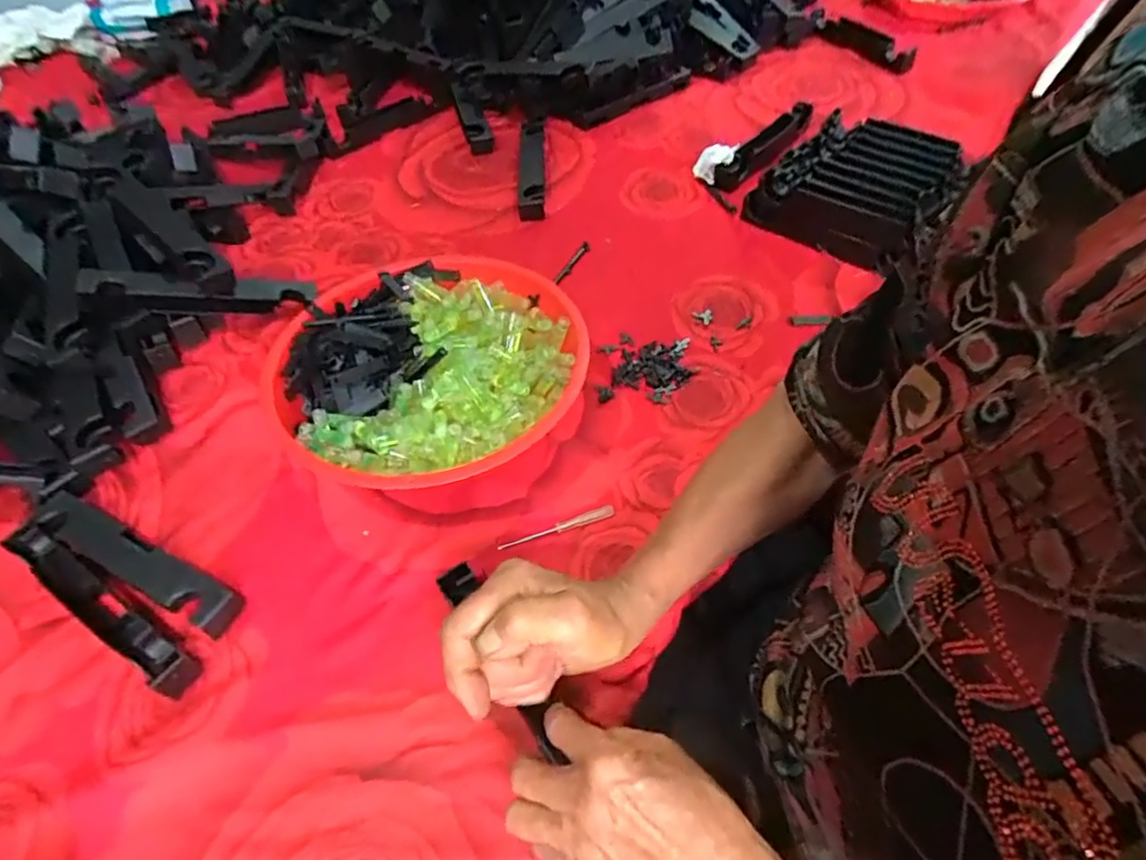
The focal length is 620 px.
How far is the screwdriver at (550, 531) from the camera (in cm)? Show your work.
Edges: (498, 550), (613, 507)
Real size across the view: about 9.1 cm
Size in pixels = sqrt((613 - 498)^2 + (550 - 507)^2) = 123 px
Distance = focal length * real size / size in pixels = 620 * 9.1 / 123 = 45.9 cm
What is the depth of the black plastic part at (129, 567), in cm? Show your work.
Edges: (42, 504), (235, 620)
Real size across the view: about 16.5 cm
Size in pixels = sqrt((235 - 42)^2 + (620 - 504)^2) = 225 px
Distance = focal length * real size / size in pixels = 620 * 16.5 / 225 = 45.5 cm
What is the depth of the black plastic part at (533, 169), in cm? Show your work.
Edges: (532, 117), (530, 220)
Real size across the view: about 13.0 cm
Size in pixels = sqrt((532 - 530)^2 + (220 - 117)^2) = 103 px
Distance = focal length * real size / size in pixels = 620 * 13.0 / 103 = 78.3 cm
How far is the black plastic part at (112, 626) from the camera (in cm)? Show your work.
Edges: (21, 527), (191, 685)
Real size across the view: about 16.2 cm
Size in pixels = sqrt((191 - 21)^2 + (685 - 527)^2) = 232 px
Distance = focal length * real size / size in pixels = 620 * 16.2 / 232 = 43.3 cm
